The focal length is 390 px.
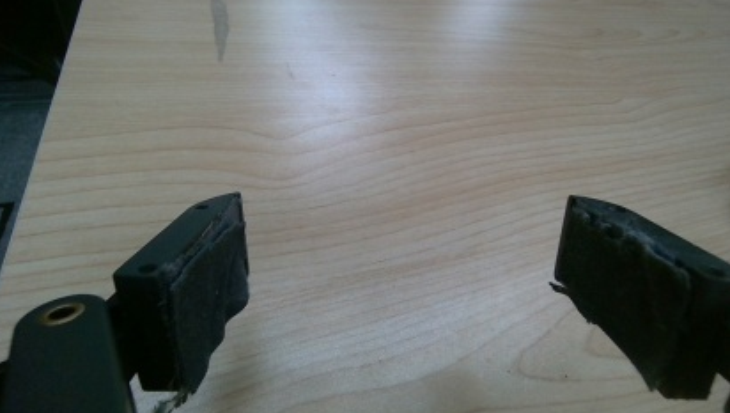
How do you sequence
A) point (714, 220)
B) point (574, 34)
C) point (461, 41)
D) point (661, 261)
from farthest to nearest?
point (574, 34), point (461, 41), point (714, 220), point (661, 261)

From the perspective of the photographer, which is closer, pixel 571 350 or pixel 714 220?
pixel 571 350

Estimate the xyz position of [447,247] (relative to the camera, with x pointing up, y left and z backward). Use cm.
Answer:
(-1.5, -3.1, -14.6)

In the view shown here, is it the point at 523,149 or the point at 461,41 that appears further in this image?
the point at 461,41

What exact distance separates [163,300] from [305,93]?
0.495 ft

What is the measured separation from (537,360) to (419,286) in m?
0.04

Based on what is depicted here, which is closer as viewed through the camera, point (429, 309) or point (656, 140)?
point (429, 309)

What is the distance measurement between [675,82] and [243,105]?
0.994 feet

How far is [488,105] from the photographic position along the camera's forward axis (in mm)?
215

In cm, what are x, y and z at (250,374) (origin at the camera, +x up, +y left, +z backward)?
(-4.6, 3.2, -10.5)

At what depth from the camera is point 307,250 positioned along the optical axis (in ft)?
0.44

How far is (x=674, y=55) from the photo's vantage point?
0.31 metres

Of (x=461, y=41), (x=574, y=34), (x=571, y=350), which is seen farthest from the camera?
(x=574, y=34)

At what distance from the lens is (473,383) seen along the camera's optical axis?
114mm

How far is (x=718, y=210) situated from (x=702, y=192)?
1.2 cm

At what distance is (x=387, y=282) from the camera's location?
0.13 m

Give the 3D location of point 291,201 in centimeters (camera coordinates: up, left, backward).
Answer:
(0.2, 2.8, -14.7)

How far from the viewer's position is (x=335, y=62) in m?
0.22

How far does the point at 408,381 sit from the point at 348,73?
0.532 ft

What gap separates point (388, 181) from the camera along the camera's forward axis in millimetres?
163

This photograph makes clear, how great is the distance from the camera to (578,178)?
18.6cm

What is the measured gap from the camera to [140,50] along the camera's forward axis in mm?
195

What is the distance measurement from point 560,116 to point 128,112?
0.729ft
